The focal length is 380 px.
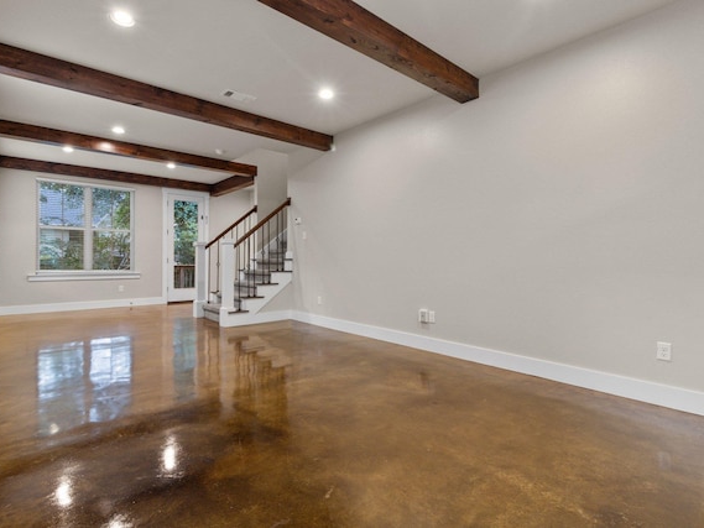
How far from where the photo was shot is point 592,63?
3042 millimetres

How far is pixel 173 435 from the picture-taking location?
221cm

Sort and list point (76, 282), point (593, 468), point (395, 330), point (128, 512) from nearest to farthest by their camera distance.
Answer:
point (128, 512)
point (593, 468)
point (395, 330)
point (76, 282)

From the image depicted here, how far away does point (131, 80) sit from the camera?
12.2 feet

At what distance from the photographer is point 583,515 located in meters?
1.57

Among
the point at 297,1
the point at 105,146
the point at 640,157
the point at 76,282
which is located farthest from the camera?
the point at 76,282

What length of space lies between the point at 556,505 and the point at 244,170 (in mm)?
6808

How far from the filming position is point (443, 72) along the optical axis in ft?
11.1

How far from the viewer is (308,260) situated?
5.96 m

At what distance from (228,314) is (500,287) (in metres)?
3.78

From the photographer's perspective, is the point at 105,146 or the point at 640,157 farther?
the point at 105,146

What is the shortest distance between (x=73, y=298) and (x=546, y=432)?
322 inches

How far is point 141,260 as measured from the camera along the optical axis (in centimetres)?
809

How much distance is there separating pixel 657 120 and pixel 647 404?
2.03m

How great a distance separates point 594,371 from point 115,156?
23.8ft

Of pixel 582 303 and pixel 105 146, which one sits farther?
pixel 105 146

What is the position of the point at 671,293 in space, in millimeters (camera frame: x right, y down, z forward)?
(2243, 209, 2708)

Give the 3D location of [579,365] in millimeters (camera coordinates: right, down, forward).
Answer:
(1859, 829, 3139)

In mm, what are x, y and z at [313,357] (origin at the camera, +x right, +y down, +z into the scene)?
(-399, 974, 3945)

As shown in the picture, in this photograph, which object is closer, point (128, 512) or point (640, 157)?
point (128, 512)

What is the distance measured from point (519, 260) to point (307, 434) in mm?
2443

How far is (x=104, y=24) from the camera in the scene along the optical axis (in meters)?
2.85

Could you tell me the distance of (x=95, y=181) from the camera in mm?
7480
